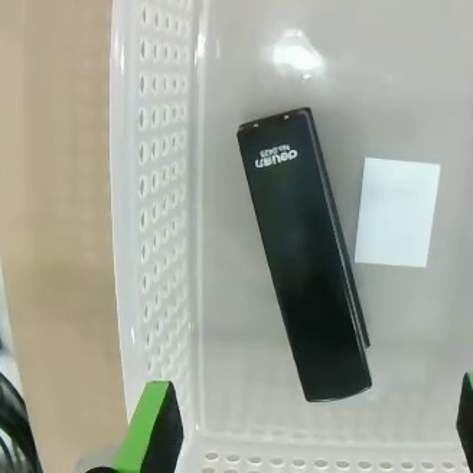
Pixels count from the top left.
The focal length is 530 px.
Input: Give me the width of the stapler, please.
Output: About 30 mm
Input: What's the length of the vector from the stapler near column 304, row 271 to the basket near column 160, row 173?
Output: About 68 mm
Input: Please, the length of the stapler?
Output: About 116 mm
